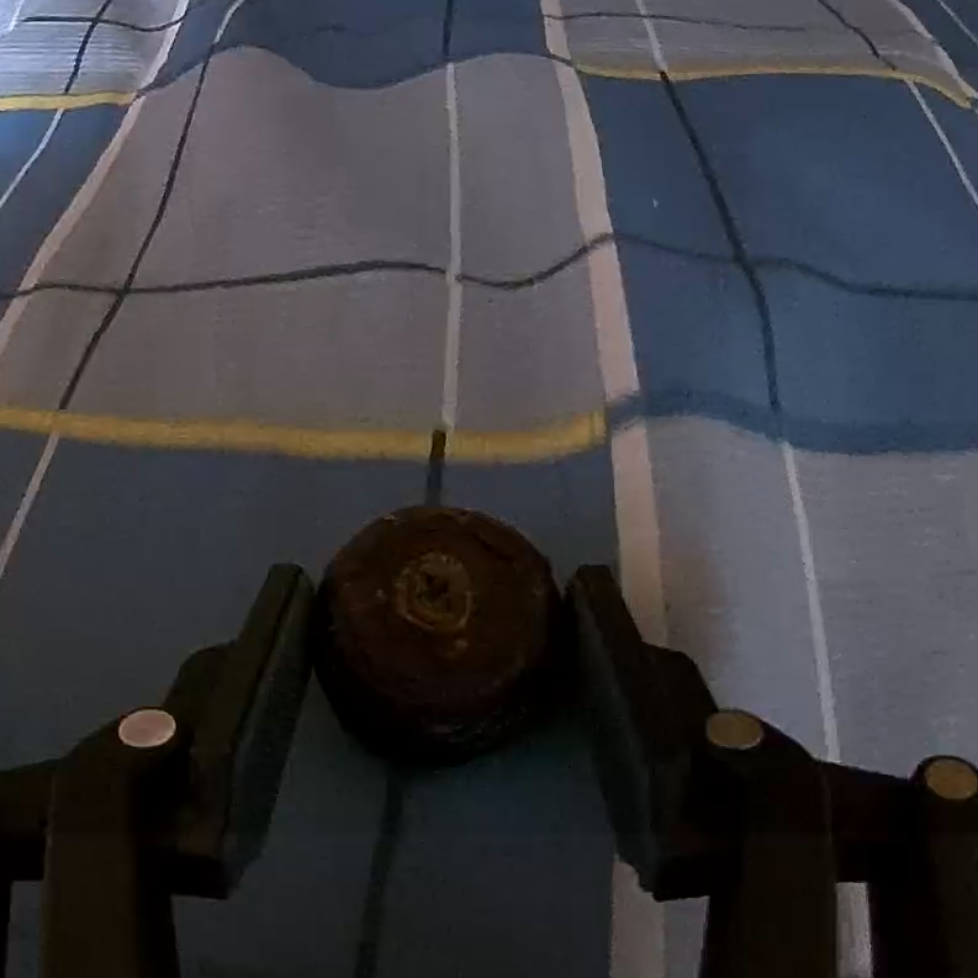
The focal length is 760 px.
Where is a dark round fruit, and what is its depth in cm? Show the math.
Position in the image: (437, 603)
Edges: (317, 624), (556, 647)
Size in the image = √((556 − 317)² + (647 − 624)²) = 240 px
Real size ≈ 3.5 cm
Distance = focal length × real size ÷ size in the image = 760 × 3.5 ÷ 240 = 11.1 cm
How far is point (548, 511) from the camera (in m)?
0.138
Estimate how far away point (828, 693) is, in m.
0.110
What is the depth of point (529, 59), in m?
0.242
